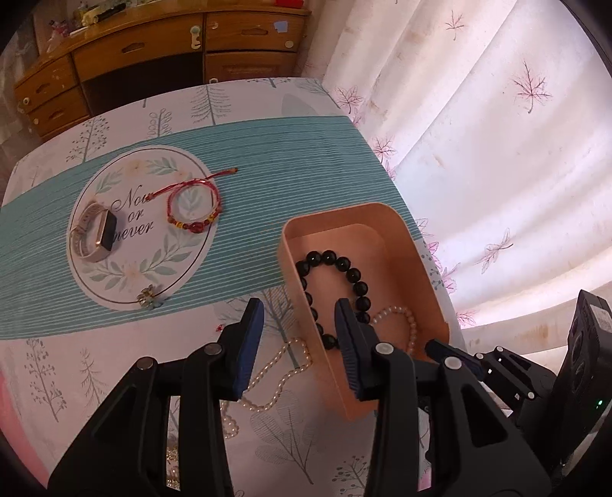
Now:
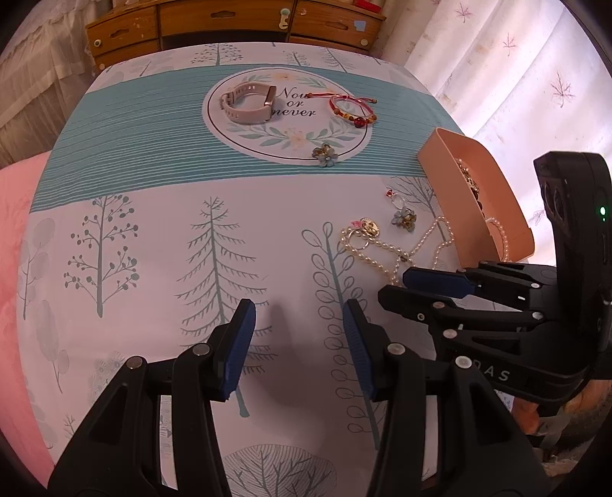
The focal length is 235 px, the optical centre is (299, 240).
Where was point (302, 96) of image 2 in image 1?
[144, 199]
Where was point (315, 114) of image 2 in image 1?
[152, 227]
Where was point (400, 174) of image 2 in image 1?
[242, 293]
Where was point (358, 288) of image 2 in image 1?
hidden
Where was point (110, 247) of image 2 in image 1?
[46, 380]
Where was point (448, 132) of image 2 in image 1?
[314, 216]
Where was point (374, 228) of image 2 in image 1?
hidden
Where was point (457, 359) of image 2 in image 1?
on the gripper
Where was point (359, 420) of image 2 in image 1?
out of view
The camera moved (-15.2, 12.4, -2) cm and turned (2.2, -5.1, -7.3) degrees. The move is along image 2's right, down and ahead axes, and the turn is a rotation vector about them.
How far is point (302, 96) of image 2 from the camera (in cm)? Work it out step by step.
Match in image 1: (144, 199)
Lens distortion: too large to triangulate
Depth by eye ≈ 25.9 cm
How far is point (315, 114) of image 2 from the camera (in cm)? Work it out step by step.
Match in image 1: (152, 227)
Lens distortion: too large to triangulate
Depth by eye ≈ 24.8 cm
